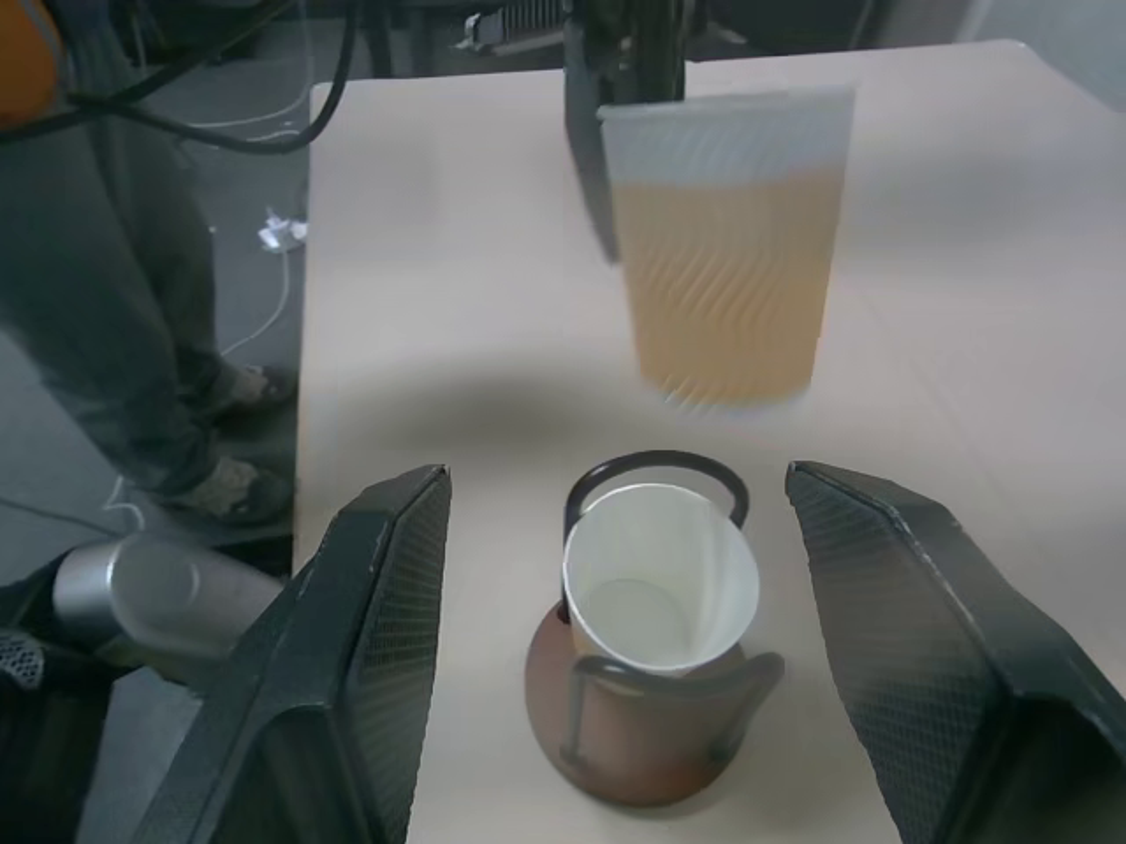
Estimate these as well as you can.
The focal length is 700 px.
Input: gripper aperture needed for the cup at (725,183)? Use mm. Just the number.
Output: 56
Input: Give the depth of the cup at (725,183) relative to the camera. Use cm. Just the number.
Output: 16.8
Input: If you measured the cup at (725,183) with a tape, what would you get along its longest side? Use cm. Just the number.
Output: 8.4
